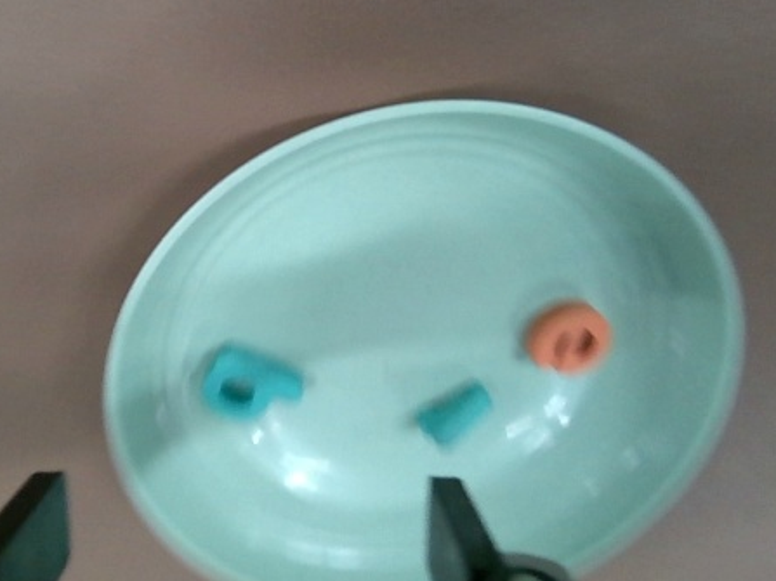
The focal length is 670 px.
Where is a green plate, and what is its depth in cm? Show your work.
Pixel: (348, 233)
Endpoints: (114, 456), (732, 262)
Size in the image = √((732 - 114)² + (456 - 262)²) = 648 px
Actual size ≈ 19.6 cm
Distance from the camera = focal length × actual size / size in the image = 670 × 19.6 / 648 = 20.3 cm
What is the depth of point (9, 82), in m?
0.188
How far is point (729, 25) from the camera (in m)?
0.190
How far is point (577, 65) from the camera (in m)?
0.193
